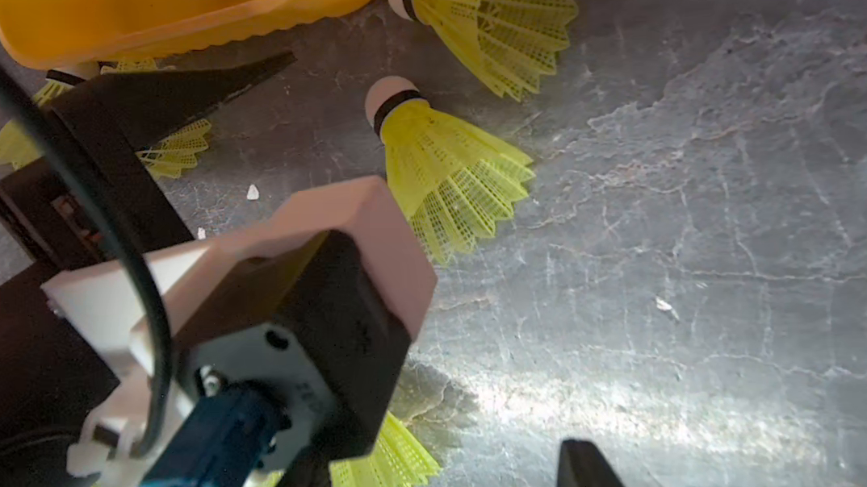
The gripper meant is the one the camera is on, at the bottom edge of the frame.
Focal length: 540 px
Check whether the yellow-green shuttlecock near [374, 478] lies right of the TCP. No.
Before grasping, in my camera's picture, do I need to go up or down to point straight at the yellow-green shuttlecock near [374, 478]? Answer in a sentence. In the wrist camera image, pointing straight at the yellow-green shuttlecock near [374, 478] requires the gripper to move down.
